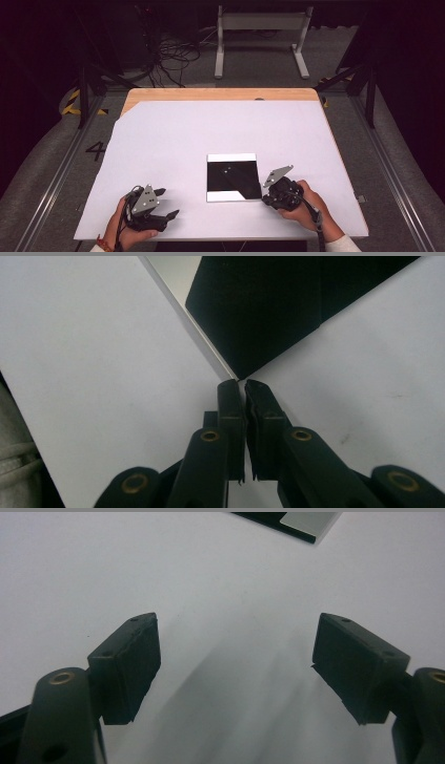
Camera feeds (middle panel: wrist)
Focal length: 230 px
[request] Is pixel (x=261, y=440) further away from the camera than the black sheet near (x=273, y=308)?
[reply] nope
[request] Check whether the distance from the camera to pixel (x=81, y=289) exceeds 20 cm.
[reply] nope
